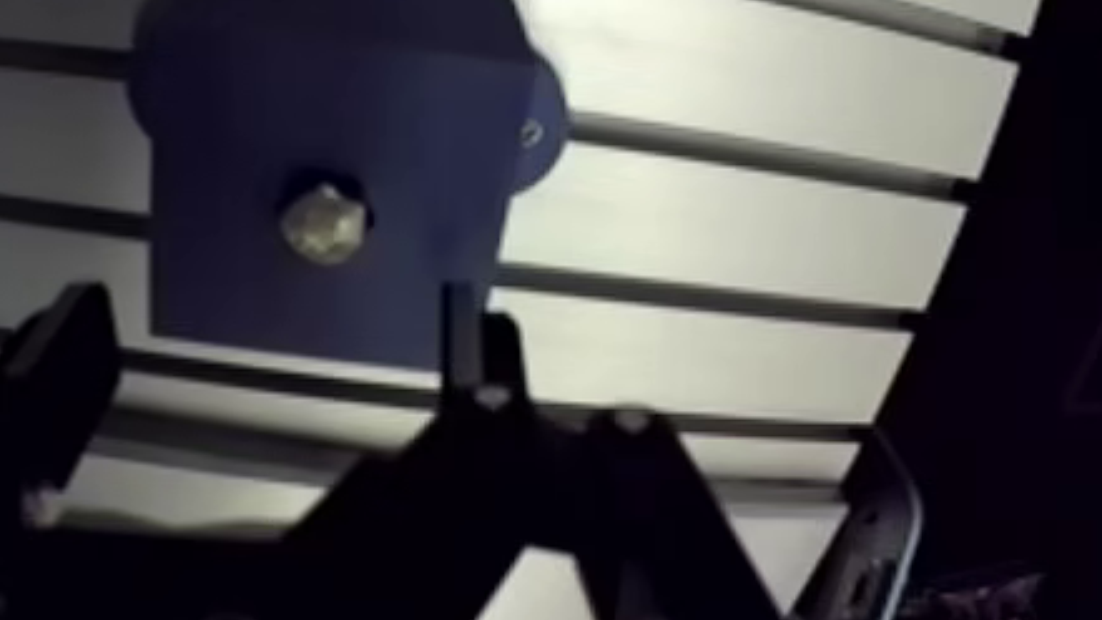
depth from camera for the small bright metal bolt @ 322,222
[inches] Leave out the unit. 7.5
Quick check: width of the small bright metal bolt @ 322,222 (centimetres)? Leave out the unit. 1.6
